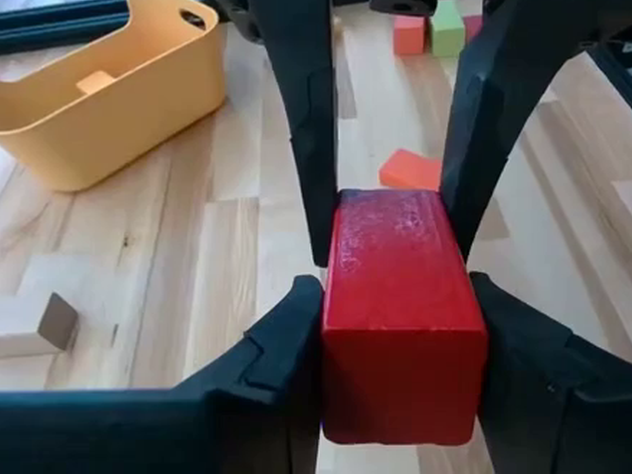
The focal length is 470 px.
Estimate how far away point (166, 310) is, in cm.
31.1
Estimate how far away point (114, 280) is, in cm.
33.1
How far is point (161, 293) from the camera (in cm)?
32.0
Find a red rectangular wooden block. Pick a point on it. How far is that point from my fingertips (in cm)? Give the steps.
Where the fingertips would meet: at (390, 301), depth: about 11.0 cm
Red rectangular wooden block: at (405, 330), depth: about 7.8 cm
Ahead = object depth - fingertip depth = 7.8 - 11.0 = -3.2 cm
Right of the fingertips: about 0.0 cm
Down from the fingertips: about 0.0 cm
Straight-line distance = sqrt(ahead^2 + right^2 + down^2) = sqrt((-3.2)^2 + 0.0^2 + 0.0^2) = 3.2 cm
